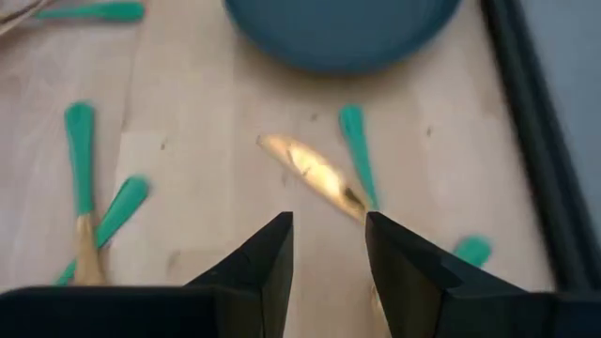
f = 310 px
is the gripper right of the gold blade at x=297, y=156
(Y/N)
Y
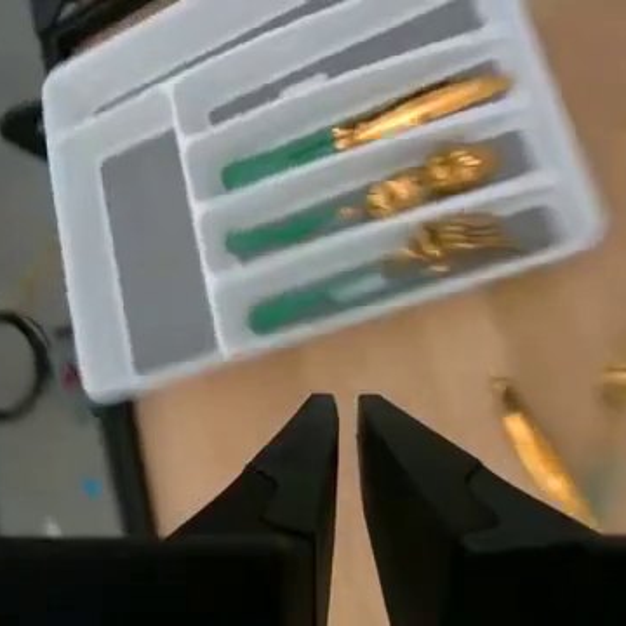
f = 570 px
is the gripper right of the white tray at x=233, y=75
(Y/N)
Y
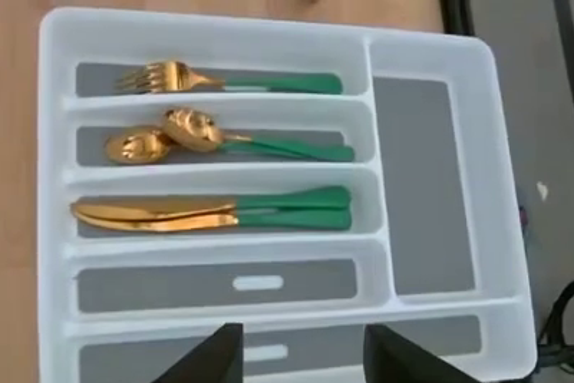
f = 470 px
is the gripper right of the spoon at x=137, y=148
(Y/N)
Y
